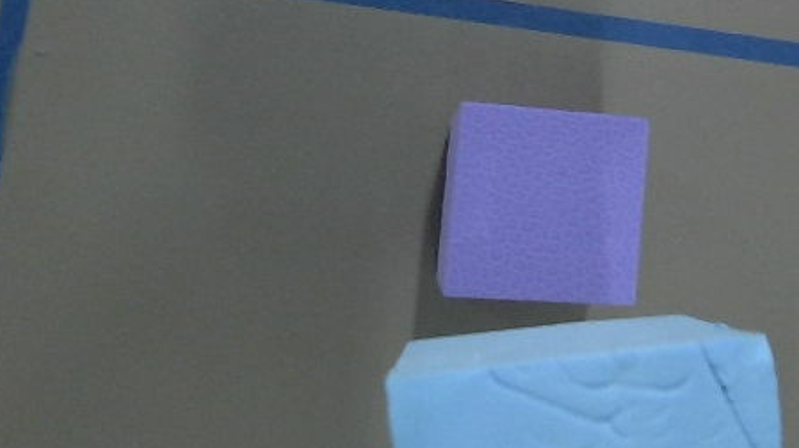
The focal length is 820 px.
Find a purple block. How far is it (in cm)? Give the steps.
Position in the image: (543, 201)
Edges: (445, 198), (642, 213)
Apparent span = √((642 - 445)² + (213 - 198)²) = 198 px
Real span ≈ 6.3 cm
Distance = focal length × real span / apparent span = 820 × 6.3 / 198 = 26.1 cm
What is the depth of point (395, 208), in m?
0.31
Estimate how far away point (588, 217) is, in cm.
26.1
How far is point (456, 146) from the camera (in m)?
0.26
